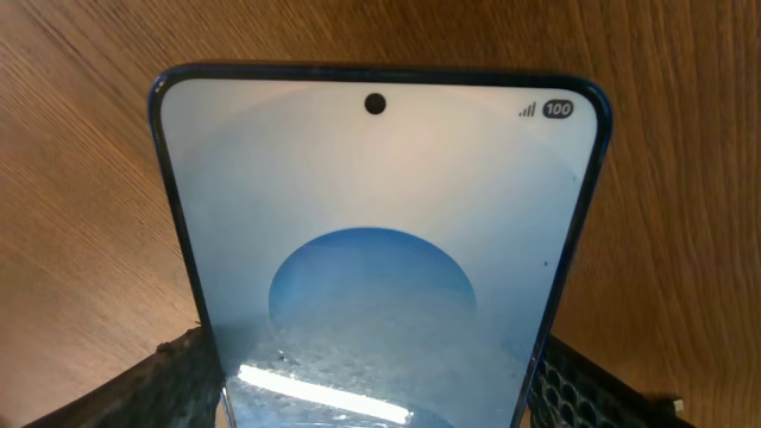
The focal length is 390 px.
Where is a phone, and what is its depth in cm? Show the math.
Position in the image: (378, 189)
Opposite edges: (181, 245), (574, 247)
Apparent size = sqrt((574 - 181)^2 + (247 - 245)^2) = 393 px
Physical size: about 7.3 cm
Distance = focal length * physical size / apparent size = 390 * 7.3 / 393 = 7.2 cm
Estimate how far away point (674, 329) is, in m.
0.215
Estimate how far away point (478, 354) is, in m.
0.082
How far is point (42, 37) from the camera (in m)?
0.139
